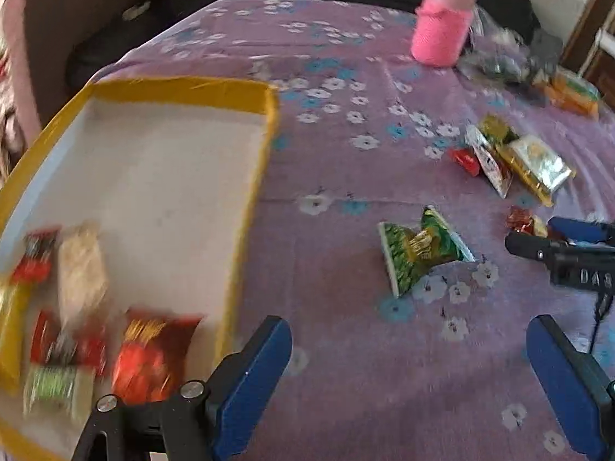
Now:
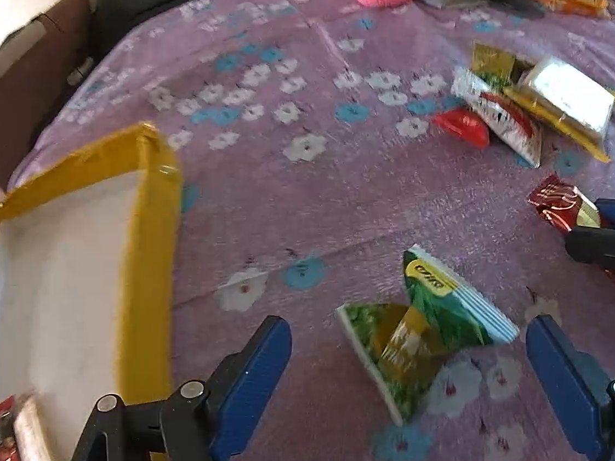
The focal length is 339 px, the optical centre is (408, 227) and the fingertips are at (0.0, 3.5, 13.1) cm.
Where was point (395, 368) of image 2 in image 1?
[412, 252]
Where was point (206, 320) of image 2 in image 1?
[286, 213]
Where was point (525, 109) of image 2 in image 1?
[506, 162]
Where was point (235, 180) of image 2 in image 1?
[315, 144]
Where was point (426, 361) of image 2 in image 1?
[422, 260]
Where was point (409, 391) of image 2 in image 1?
[413, 270]
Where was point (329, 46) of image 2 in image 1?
[388, 82]
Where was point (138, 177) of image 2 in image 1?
[259, 119]
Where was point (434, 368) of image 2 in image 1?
[424, 268]
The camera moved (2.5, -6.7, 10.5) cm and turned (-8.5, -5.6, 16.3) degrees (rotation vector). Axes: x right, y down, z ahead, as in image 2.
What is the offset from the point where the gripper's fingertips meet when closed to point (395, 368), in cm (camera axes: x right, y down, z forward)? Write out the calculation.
In image 1: (412, 252)
Lens distortion: small
Corrected for the turn = (412, 252) rotated by (8.5, 5.6, -16.3) degrees = (445, 195)
Parallax in y = 195 − 368 = -173 px
Pixels from centre = 195 − 227 = -32 px
Depth = (focal length × move down − pixels from centre × move ahead) ÷ parallax = (339 × (-6.7) − (-32) × 10.5) ÷ (-173) = (-2271.3 − (-336)) ÷ (-173) = -1935.3 ÷ (-173) = 11.2 cm
Right of the camera ≈ -0.5 cm
Down from the camera ≈ 5.0 cm
From the fingertips = (right, down, depth) − fingertips = (-0.5, 5.0, 11.2) − (0.0, 3.5, 13.1) = (-0.5, 1.5, -1.9) cm
Between the fingers? yes
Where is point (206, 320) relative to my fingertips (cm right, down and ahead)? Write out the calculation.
In image 1: (286, 213)
Lens distortion: too large to triangulate
Depth ≈ 13.6 cm
Right of the camera ≈ -9.6 cm
Down from the camera ≈ 4.4 cm
From the fingertips = (right, down, depth) − fingertips = (-9.6, 4.4, 13.6) − (0.0, 3.5, 13.1) = (-9.6, 0.9, 0.5) cm
Between the fingers? no
